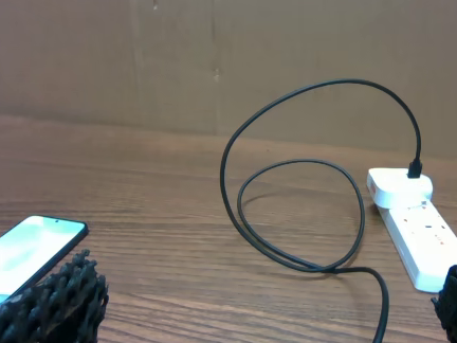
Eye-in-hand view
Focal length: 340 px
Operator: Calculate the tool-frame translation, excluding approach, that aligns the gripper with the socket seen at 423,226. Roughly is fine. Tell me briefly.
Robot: Move 0.16m to the right and 0.16m down.
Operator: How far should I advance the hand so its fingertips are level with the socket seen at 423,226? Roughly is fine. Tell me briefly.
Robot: 0.24m ahead.
